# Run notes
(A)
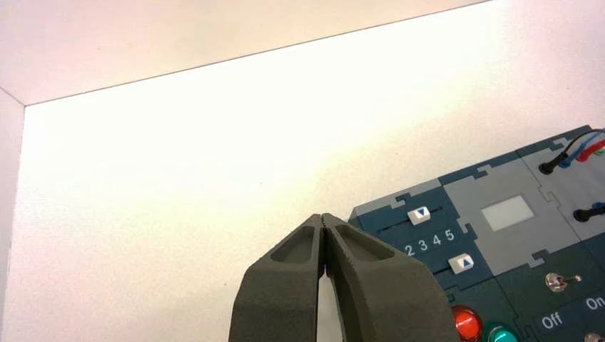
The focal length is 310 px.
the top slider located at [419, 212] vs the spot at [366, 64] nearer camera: The top slider located at [419, 212].
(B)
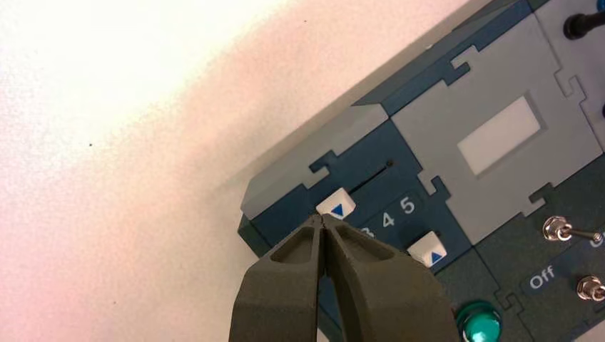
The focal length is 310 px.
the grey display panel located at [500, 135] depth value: 18.2 cm.
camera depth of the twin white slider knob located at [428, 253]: 17.5 cm.
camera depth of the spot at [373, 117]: 17.3 cm.
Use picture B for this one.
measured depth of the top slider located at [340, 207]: 17.1 cm.
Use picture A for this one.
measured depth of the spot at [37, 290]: 37.9 cm.
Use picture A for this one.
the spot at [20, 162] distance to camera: 45.3 cm.
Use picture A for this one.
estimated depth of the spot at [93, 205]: 42.2 cm.
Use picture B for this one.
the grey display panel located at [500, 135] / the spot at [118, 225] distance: 29.0 cm.
